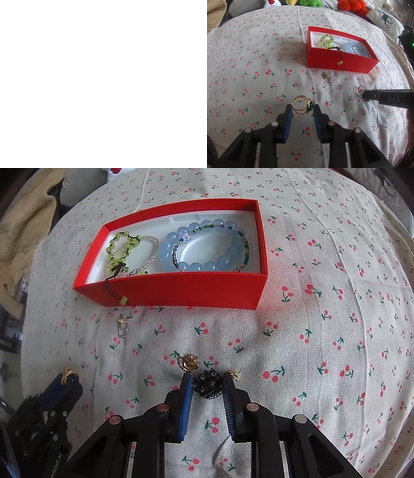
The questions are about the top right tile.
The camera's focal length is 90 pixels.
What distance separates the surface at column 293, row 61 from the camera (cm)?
The surface at column 293, row 61 sits about 18.7 cm away.

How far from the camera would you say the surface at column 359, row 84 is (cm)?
Roughly 19.0 cm from the viewpoint.

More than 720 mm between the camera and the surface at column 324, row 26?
no

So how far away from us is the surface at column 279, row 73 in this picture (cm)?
It's roughly 16.4 cm from the lens.

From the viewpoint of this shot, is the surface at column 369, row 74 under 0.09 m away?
no

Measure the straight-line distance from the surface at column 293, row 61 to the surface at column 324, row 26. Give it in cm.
It comes to 22.9 cm.

